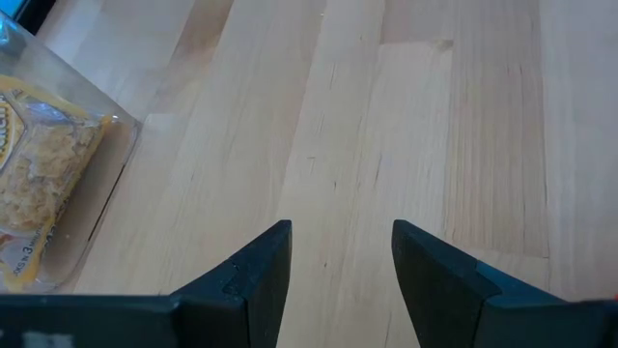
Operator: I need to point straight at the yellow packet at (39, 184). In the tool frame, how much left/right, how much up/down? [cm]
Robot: 20.1 cm to the left, then 2.3 cm down
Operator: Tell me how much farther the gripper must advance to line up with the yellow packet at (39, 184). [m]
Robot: 0.104 m
